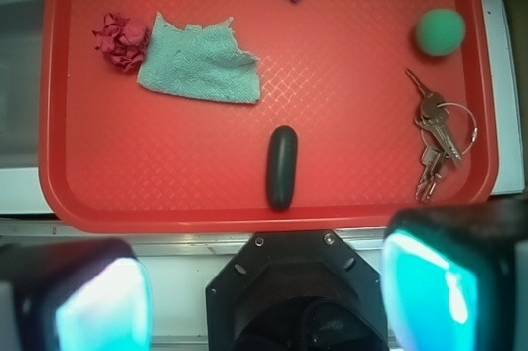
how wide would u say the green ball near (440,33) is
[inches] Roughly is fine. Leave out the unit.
2
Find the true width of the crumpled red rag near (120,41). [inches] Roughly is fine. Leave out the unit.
2
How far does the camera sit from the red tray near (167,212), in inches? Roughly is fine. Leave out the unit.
12
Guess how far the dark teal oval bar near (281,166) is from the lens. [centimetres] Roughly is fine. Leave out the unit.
29
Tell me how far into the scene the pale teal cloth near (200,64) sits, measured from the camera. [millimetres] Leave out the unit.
304
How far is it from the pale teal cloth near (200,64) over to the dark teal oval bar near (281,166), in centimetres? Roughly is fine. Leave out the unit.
12
